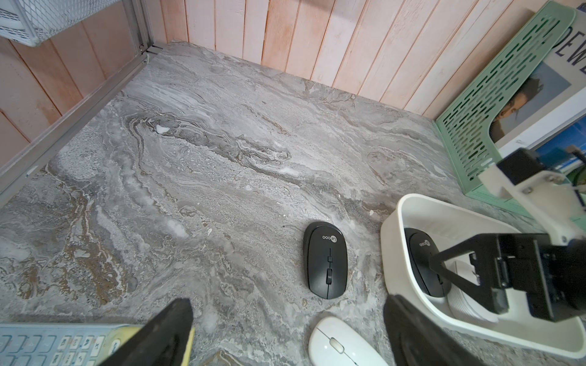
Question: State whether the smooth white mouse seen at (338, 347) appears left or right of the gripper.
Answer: Right.

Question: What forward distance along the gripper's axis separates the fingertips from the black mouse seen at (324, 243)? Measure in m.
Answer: 0.147 m.

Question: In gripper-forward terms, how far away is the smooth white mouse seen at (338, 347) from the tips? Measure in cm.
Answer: 6.1 cm.

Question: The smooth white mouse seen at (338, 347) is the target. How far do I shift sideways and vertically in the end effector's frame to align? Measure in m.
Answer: 0.055 m right / 0.154 m down.

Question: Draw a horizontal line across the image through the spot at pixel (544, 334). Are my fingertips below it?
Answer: No.

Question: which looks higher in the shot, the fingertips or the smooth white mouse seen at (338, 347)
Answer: The fingertips.

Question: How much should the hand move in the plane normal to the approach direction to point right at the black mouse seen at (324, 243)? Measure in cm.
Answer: 4.8 cm right / 9.5 cm down.

